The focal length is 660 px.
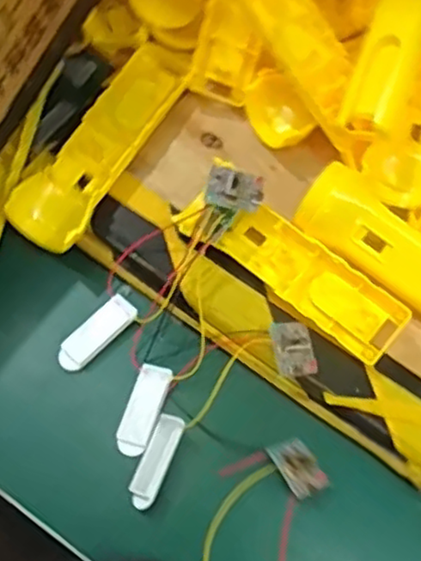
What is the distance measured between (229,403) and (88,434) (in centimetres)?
9.3

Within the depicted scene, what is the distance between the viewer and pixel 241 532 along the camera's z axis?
1.246 ft

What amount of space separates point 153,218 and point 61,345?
0.352 feet

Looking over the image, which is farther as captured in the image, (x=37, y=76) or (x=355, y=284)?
(x=37, y=76)

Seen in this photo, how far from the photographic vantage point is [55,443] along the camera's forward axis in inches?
16.00

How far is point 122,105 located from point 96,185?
6.5 centimetres

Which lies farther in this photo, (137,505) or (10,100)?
(10,100)

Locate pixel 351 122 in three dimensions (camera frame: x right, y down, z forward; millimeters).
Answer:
(92, -100, 436)

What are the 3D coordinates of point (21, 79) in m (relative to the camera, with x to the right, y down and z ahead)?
(-0.117, -0.123, 0.445)

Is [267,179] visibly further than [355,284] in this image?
Yes

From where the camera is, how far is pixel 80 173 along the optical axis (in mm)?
468

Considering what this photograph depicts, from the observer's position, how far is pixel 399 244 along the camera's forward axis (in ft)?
1.335

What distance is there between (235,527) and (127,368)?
124mm

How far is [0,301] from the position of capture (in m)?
0.454

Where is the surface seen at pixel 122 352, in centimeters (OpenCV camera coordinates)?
(-5.7, 4.8, 43.2)

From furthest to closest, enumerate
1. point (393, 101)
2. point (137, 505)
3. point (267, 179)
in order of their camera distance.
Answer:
point (267, 179), point (393, 101), point (137, 505)

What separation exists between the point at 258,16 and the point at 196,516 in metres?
0.326

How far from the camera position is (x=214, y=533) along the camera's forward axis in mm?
380

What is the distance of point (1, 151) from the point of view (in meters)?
0.460

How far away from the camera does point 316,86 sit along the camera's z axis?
462 mm

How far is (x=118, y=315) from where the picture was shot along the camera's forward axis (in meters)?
0.440

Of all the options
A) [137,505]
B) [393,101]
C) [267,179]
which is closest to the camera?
[137,505]

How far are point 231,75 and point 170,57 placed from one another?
0.170ft
